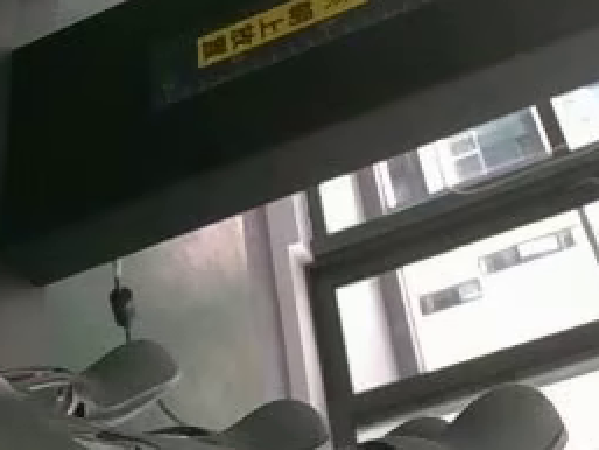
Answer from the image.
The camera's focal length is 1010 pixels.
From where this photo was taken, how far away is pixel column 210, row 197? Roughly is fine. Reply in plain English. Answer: I'd say 49 cm.
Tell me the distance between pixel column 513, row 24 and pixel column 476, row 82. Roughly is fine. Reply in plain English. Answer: Roughly 3 cm in a straight line.
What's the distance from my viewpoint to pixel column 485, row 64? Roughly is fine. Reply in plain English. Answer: It's roughly 45 cm from the lens.
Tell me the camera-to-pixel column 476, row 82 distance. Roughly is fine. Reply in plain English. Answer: Depth: 46 cm.
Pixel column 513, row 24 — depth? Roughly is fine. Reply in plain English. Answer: Its depth is about 45 cm.
